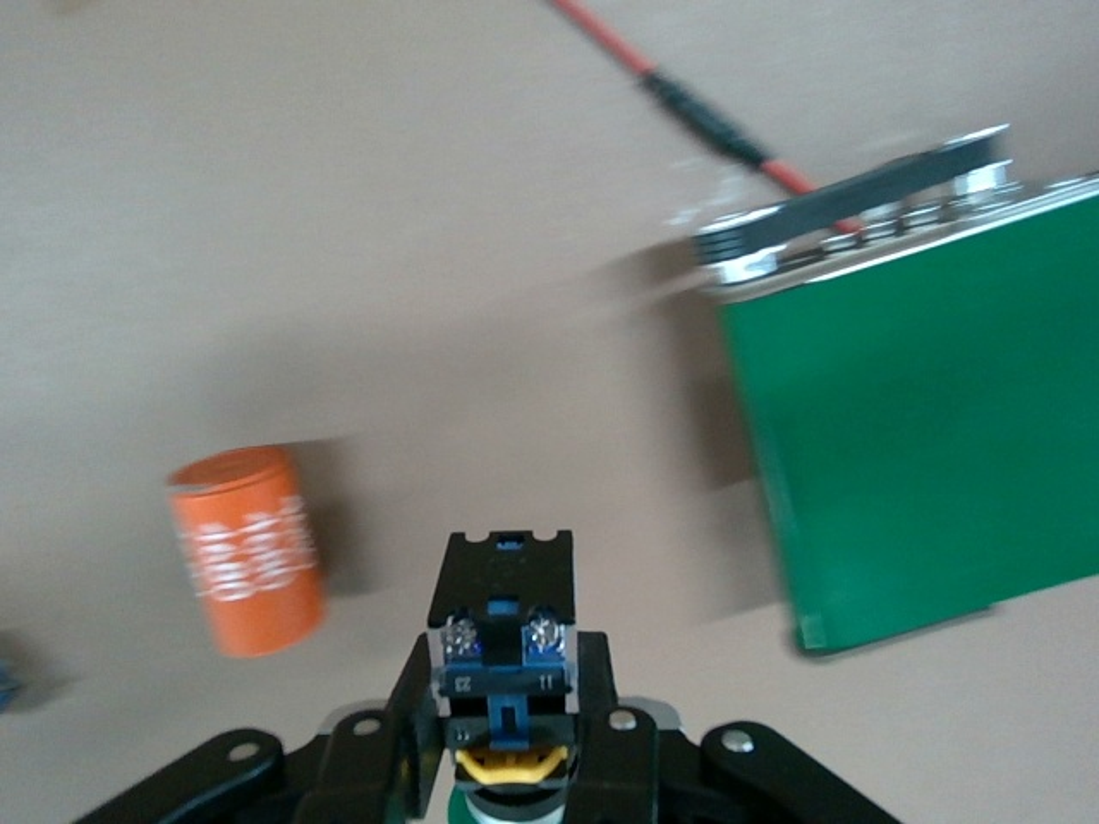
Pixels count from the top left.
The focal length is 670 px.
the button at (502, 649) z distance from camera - 13.2 centimetres
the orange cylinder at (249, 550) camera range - 26.9 centimetres
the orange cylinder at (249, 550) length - 8.7 centimetres
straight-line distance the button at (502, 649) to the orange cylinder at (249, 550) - 17.8 centimetres
